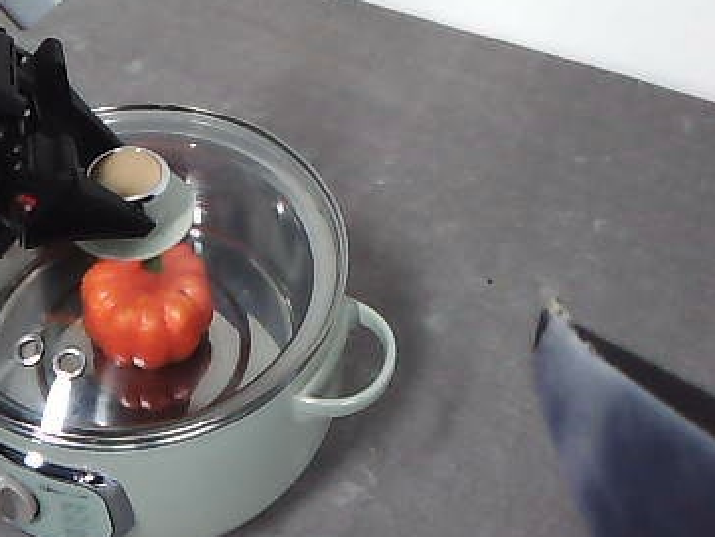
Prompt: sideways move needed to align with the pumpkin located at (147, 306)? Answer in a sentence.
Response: I need to move sideways to line up with the pumpkin located at (147, 306), and the move is 0.045m left.

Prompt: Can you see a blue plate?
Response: no

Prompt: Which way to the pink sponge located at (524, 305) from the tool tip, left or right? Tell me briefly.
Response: There isn't a pink sponge in this view.

